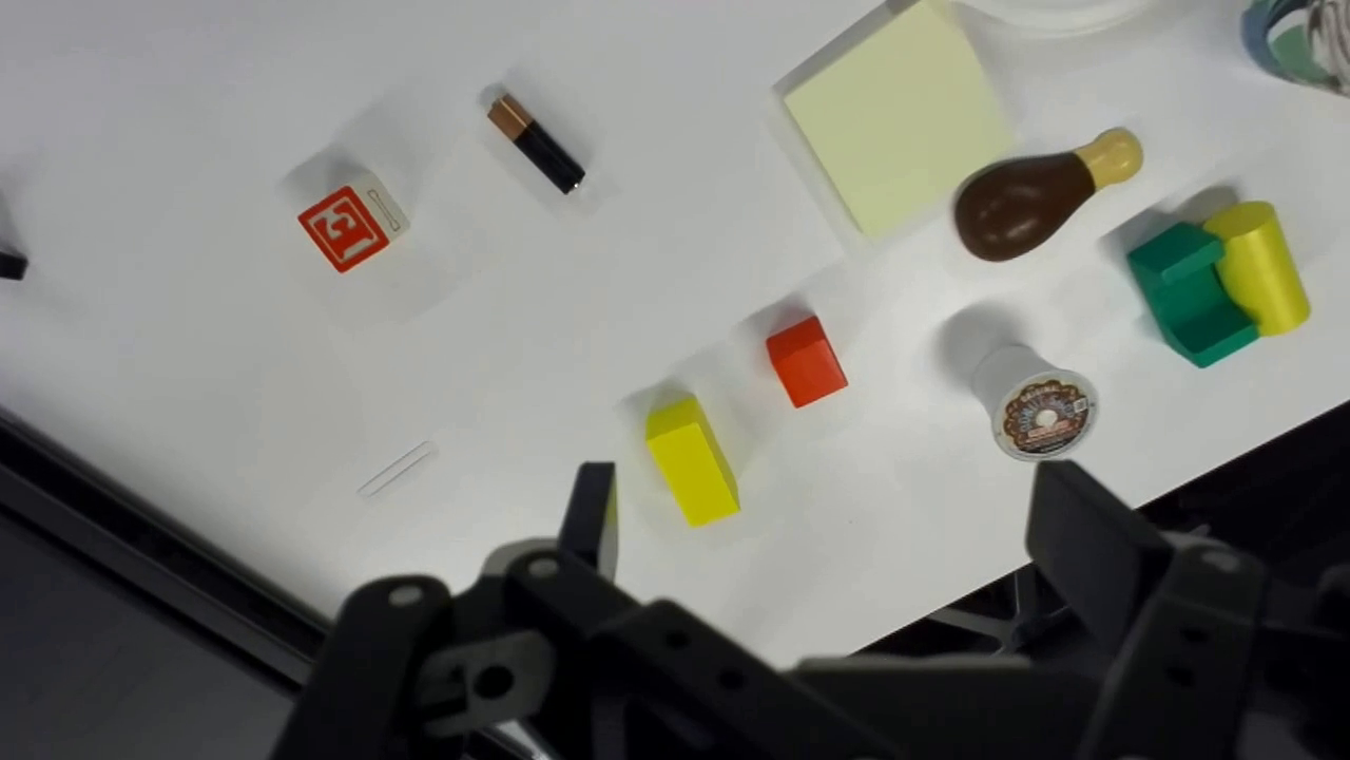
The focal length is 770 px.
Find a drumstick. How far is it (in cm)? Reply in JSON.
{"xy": [1026, 206], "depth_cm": 35.1}
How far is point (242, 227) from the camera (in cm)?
36.3
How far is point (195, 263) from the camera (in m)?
0.370
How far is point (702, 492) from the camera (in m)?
0.405
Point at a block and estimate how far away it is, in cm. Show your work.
Pixel: (695, 466)
Edges: (664, 404), (716, 520)
Span in pixels = √((716 − 664)² + (520 − 404)²) = 127 px
Actual span ≈ 6.8 cm
Depth = focal length × actual span / span in pixels = 770 × 6.8 / 127 = 41.2 cm
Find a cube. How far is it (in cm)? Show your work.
Pixel: (807, 362)
Edges: (788, 328), (821, 397)
Span in pixels = √((821 − 788)² + (397 − 328)²) = 76 px
Actual span ≈ 3.8 cm
Depth = focal length × actual span / span in pixels = 770 × 3.8 / 76 = 38.5 cm
